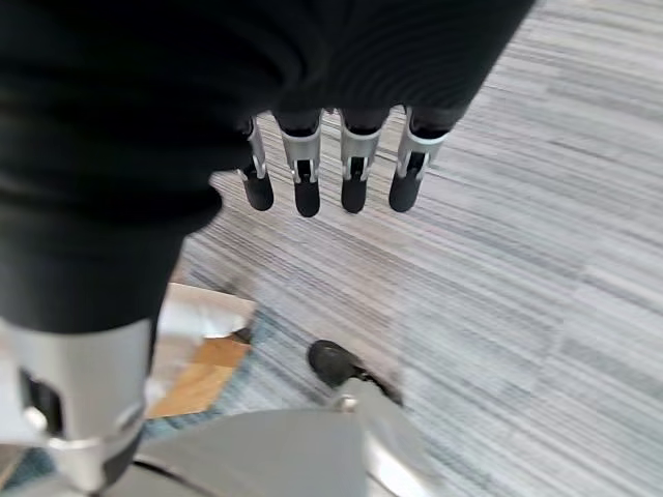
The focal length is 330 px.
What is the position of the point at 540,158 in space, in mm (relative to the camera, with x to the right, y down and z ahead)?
(385, -181, 563)

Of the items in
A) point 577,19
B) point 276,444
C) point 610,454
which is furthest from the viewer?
point 577,19

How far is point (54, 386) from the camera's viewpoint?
0.064 metres

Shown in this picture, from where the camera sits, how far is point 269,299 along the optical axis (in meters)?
0.622

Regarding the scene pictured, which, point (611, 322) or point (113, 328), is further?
point (611, 322)

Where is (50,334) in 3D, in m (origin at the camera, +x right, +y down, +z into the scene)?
(-0.048, 0.013, 0.060)

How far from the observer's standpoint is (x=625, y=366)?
0.470 metres

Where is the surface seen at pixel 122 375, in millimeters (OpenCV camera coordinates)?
(-41, 23, 69)

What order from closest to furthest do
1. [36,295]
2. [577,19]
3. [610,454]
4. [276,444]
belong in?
[36,295] → [276,444] → [610,454] → [577,19]

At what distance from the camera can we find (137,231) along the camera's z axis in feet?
0.181

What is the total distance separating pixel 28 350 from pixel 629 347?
66.4 centimetres

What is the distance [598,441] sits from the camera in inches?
18.09

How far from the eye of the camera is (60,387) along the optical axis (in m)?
0.065

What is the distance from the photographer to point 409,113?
11.4 cm

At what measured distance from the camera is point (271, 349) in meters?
0.598

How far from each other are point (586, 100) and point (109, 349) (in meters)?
0.775

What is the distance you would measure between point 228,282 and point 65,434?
1.966 ft

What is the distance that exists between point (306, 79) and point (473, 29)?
32 mm

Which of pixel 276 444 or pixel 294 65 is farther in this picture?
pixel 276 444

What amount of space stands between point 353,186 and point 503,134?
54.9 cm

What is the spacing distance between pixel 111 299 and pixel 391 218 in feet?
1.893

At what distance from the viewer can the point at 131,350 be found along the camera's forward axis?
68mm
